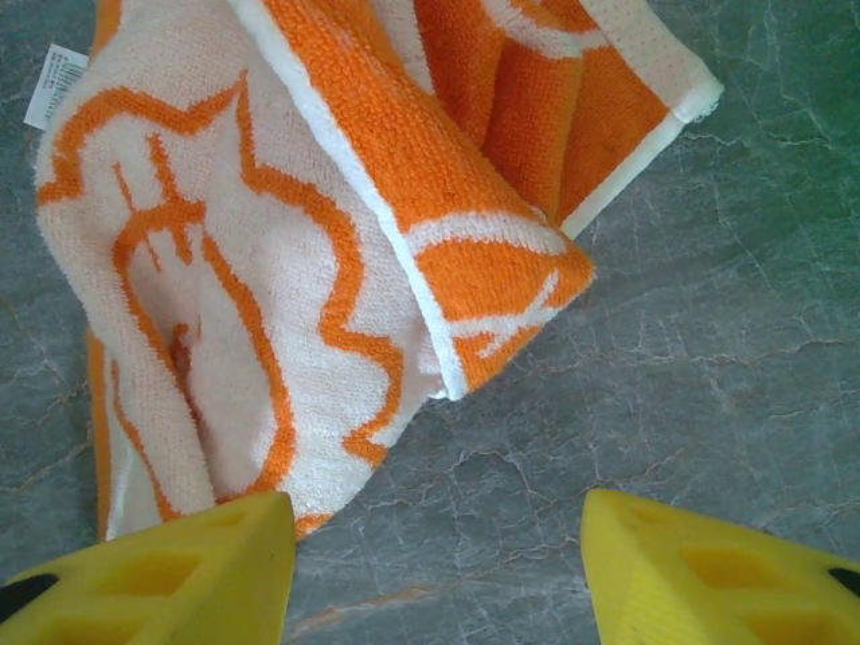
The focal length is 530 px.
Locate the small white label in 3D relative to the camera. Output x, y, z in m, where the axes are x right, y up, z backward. (-0.134, 0.091, -0.187)
